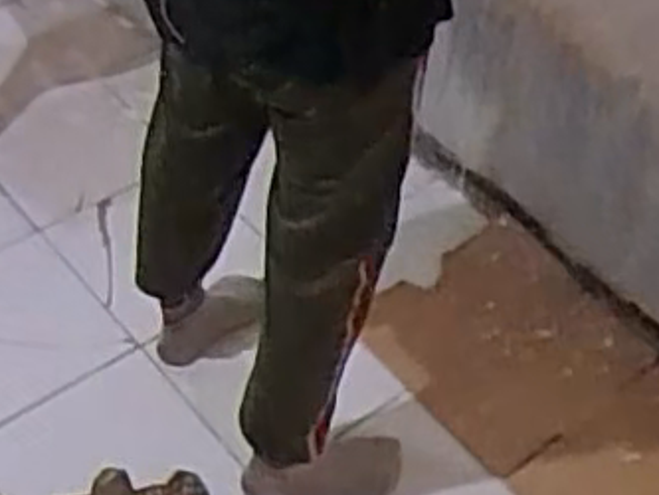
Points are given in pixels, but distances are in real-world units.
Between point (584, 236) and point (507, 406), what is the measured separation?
0.294 metres

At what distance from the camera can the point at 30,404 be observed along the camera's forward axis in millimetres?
1822

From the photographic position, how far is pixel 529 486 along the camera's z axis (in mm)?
1833

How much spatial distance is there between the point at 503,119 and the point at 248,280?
484 millimetres

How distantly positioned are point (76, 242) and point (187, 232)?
0.529 metres

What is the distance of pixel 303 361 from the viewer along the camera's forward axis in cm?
148.4

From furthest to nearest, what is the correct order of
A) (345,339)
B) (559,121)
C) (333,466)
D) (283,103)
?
(559,121) → (333,466) → (345,339) → (283,103)

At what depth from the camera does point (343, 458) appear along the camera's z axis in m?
1.707

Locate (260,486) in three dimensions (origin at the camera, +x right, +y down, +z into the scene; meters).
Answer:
(-0.096, 0.324, 1.699)

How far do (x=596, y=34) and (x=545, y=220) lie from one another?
0.346m

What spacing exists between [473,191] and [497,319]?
223mm

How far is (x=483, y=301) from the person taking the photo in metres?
1.999

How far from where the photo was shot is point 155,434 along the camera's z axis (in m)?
1.770

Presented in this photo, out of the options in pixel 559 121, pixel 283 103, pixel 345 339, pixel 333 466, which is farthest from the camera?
pixel 559 121

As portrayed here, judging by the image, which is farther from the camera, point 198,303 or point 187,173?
point 198,303

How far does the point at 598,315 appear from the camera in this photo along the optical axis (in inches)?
76.91

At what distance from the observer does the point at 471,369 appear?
6.432 feet

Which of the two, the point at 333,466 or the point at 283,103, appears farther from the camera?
the point at 333,466

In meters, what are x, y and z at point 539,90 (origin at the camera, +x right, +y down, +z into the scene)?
(0.324, -0.244, 1.898)

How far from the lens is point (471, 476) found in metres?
1.837

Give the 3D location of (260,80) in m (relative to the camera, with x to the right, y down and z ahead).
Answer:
(-0.074, -0.178, 1.289)

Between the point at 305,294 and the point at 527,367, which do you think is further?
the point at 527,367

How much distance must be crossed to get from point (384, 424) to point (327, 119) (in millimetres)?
702
